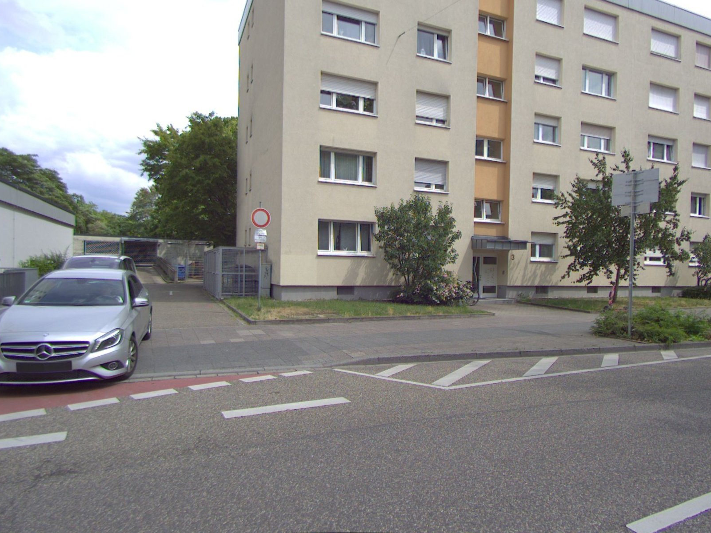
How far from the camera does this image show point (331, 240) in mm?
17686

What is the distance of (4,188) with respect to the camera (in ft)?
56.6

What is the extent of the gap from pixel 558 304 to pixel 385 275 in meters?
7.17

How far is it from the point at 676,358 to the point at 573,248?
474 inches

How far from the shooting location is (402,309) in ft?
43.6

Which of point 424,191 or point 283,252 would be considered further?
point 424,191

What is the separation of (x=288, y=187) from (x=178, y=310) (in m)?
6.20

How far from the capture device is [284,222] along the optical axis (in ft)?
54.2

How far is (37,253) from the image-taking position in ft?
62.3

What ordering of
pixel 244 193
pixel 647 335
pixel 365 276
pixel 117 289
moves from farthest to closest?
pixel 244 193 > pixel 365 276 > pixel 647 335 > pixel 117 289

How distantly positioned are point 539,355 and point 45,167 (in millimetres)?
70501

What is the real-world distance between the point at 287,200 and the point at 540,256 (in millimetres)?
12934

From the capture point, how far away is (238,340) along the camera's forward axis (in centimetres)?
851

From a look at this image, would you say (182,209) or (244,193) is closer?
(244,193)

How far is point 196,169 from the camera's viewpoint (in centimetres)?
2685

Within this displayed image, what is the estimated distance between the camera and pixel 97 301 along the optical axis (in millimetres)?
6293

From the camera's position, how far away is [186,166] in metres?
26.6

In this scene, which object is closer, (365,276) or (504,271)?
(365,276)

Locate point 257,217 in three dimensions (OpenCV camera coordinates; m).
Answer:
(-3.09, -1.47, 13.69)

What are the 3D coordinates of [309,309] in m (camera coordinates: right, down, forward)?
(-1.37, 1.24, 13.11)

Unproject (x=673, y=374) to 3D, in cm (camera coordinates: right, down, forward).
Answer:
(475, 155, 662)

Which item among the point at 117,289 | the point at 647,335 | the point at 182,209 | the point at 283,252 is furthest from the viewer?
the point at 182,209

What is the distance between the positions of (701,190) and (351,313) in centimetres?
2581
